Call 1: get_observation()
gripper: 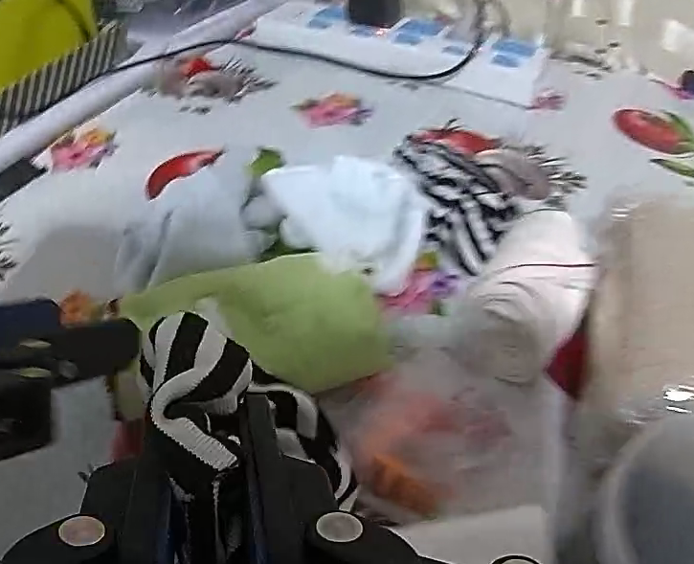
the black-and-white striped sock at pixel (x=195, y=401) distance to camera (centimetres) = 10.8
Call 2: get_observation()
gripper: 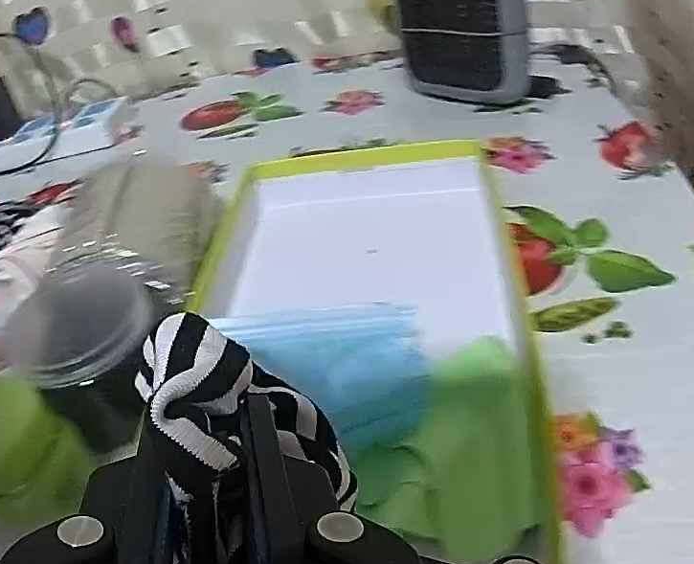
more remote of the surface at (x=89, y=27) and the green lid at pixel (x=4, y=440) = surface at (x=89, y=27)
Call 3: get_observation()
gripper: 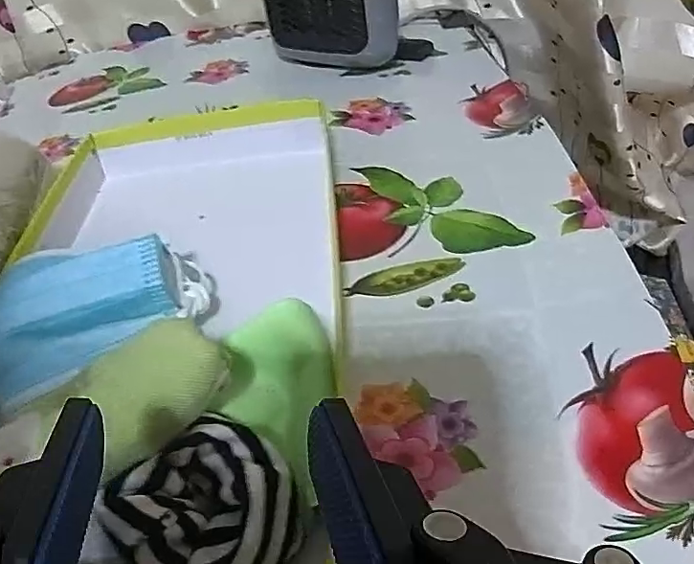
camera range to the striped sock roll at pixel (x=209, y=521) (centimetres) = 15.0
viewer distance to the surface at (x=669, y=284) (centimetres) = 65.7
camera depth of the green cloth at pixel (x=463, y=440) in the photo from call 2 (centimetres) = 20.9
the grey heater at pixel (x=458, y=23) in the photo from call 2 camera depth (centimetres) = 43.3
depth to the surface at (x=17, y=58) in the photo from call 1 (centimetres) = 41.6
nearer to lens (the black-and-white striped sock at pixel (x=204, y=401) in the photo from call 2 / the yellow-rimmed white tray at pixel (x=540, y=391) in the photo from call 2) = black-and-white striped sock
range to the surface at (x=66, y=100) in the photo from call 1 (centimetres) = 44.4
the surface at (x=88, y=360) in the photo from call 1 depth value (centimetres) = 16.8
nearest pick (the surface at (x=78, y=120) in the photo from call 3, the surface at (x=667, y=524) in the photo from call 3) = surface at (x=667, y=524) in the photo from call 3
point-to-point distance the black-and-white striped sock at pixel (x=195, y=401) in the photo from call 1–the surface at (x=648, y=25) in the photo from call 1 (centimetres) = 53.0
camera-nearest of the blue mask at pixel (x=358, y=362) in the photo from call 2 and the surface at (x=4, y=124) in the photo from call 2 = blue mask at pixel (x=358, y=362) in the photo from call 2
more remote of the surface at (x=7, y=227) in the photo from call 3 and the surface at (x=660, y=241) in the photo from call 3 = surface at (x=660, y=241) in the photo from call 3
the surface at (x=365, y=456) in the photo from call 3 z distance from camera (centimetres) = 10.1
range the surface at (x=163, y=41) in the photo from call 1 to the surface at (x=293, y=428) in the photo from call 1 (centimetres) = 51.5
